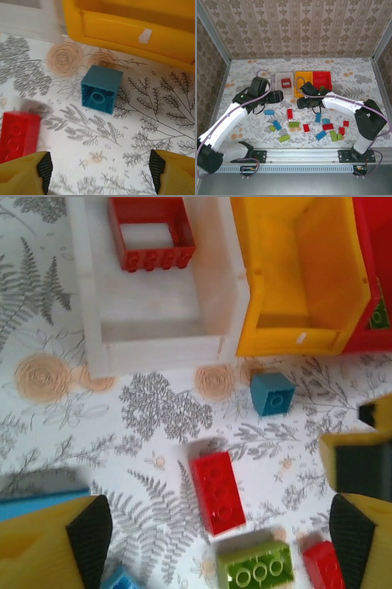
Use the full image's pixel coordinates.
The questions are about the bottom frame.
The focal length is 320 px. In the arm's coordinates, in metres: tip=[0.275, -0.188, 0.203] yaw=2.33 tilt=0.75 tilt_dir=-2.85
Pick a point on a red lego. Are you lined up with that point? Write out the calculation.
Red lego: pixel (218, 491)
Spot straight below the gripper: (133, 478)
Gap right in the picture ≈ 0.068 m
Gap up in the picture ≈ -0.012 m
Picture right, in the arm's axes = (cos(yaw), sin(yaw)) = (cos(2.33), sin(2.33)) = (-0.688, 0.725)
Picture up, in the arm's axes = (-sin(yaw), cos(yaw)) = (-0.725, -0.688)
Move = gap right × picture right + gap up × picture up = 0.068 × (-0.688, 0.725) + (-0.012) × (-0.725, -0.688) = (-0.038, 0.058) m
Goal = tip + move = (0.275, -0.188) + (-0.038, 0.058) = (0.237, -0.130) m
Distance to move = √((-0.038)² + 0.058²) = 0.069 m
Lined up (within 0.02 m)? 0.069 ≥ 0.02, so no
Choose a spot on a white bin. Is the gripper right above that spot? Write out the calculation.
White bin: pixel (162, 350)
Spot straight below the gripper: (133, 478)
Gap right in the picture ≈ 0.014 m
Gap up in the picture ≈ 0.098 m
Picture right, in the arm's axes = (cos(yaw), sin(yaw)) = (cos(2.33), sin(2.33)) = (-0.688, 0.725)
Picture up, in the arm's axes = (-sin(yaw), cos(yaw)) = (-0.725, -0.688)
Move = gap right × picture right + gap up × picture up = 0.014 × (-0.688, 0.725) + 0.098 × (-0.725, -0.688) = (-0.081, -0.057) m
Goal = tip + move = (0.275, -0.188) + (-0.081, -0.057) = (0.194, -0.245) m
Distance to move = √((-0.081)² + (-0.057)²) = 0.099 m
Lined up (within 0.02 m)? 0.099 ≥ 0.02, so no
